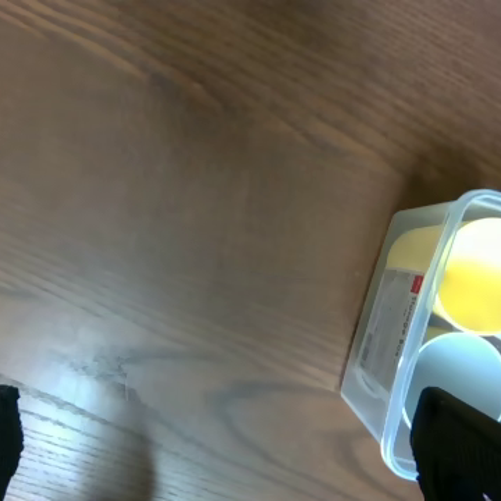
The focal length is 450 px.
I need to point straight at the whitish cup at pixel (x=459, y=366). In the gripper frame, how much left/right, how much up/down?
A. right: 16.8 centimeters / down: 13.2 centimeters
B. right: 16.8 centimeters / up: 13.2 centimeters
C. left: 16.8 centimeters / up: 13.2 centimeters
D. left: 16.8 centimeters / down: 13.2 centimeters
A
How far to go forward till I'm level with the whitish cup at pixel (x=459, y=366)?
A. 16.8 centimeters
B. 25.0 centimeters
A
